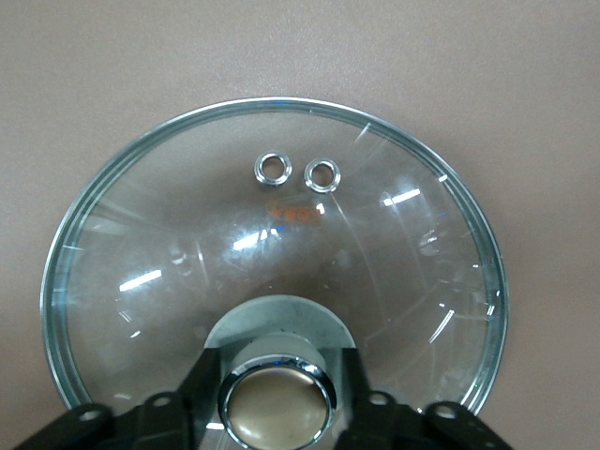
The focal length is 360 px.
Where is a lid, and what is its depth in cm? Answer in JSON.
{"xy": [245, 201], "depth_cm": 17.6}
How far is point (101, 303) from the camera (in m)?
0.186
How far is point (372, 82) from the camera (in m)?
0.170
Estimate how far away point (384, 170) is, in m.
0.176
